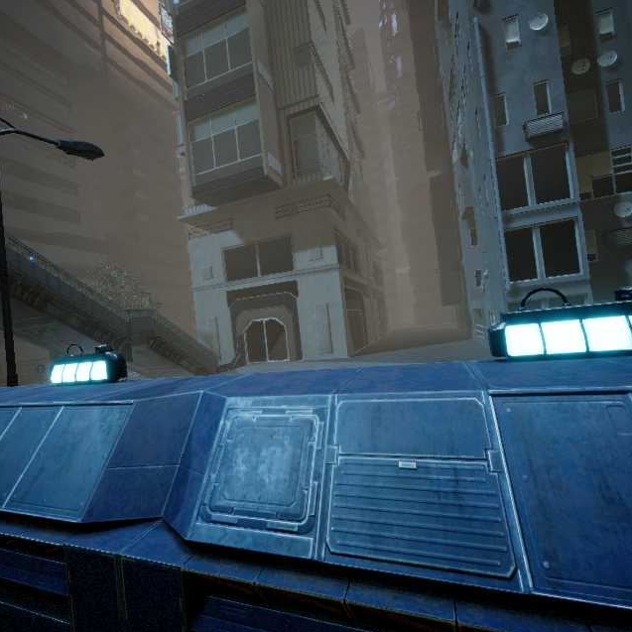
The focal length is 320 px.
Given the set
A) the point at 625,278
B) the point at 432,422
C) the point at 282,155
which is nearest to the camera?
the point at 432,422

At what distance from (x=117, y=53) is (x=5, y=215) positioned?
27928 millimetres

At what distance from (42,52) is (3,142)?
38.9 feet

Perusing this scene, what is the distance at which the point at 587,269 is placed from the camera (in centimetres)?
1225

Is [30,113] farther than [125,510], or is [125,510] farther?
[30,113]

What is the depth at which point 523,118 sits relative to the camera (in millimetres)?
12984

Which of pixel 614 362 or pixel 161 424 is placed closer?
pixel 614 362

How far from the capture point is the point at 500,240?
1344 cm

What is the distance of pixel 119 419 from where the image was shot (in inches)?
108

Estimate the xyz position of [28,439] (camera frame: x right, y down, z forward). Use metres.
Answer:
(-2.72, 1.16, 2.99)

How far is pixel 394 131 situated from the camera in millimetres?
68580

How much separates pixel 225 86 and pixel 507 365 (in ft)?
82.0

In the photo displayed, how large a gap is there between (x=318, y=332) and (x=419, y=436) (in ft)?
65.1

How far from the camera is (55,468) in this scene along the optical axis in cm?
266

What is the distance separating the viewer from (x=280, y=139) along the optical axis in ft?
73.4

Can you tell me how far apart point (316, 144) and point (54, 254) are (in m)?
26.8

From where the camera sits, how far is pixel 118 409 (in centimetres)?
283

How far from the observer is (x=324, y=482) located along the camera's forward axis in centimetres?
189

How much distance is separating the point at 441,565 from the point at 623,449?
3.40 feet

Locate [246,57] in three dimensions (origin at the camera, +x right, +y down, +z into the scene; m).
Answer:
(-4.48, -16.71, 20.50)

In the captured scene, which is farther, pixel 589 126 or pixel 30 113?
pixel 30 113

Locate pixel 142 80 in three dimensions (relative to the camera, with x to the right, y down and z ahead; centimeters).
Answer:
(-2364, -3204, 4326)

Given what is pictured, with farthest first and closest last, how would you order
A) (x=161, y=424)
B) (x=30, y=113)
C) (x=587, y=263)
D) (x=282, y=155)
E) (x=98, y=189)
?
(x=98, y=189)
(x=30, y=113)
(x=282, y=155)
(x=587, y=263)
(x=161, y=424)
